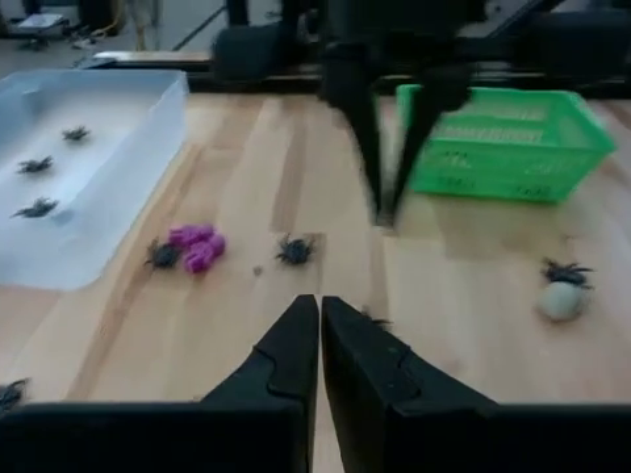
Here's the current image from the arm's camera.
Operator: What distance separates pixel (521,176) from the camera?
Robot: 34.5 centimeters
Operator: Distance from camera: which is greater, pixel (376,55) or pixel (514,325)?
Robot: pixel (514,325)
Operator: Pixel (630,284) vs pixel (626,364), which is nearer the lens?
Robot: pixel (626,364)
Operator: What's the depth to pixel (172,45)?
Robot: 332.6 centimeters
Operator: Depth reading at pixel (220,312)?
Robot: 26.5 centimeters
